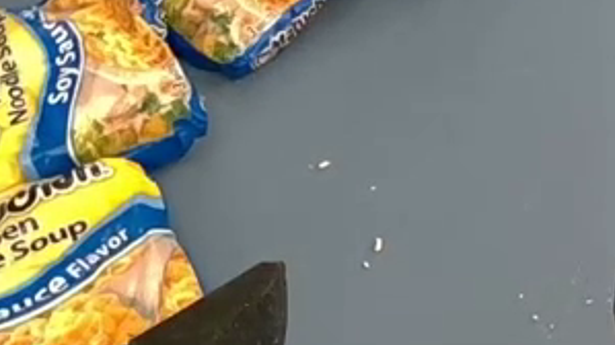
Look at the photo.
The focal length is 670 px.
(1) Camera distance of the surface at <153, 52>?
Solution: around 12.7 inches
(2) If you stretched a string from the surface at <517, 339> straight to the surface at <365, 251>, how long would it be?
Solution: around 2.8 inches
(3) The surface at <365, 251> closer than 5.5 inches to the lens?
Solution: nope
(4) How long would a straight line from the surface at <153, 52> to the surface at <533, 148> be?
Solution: around 7.1 inches
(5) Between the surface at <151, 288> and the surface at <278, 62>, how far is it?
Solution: around 5.8 inches
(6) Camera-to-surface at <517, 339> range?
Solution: around 9.8 inches
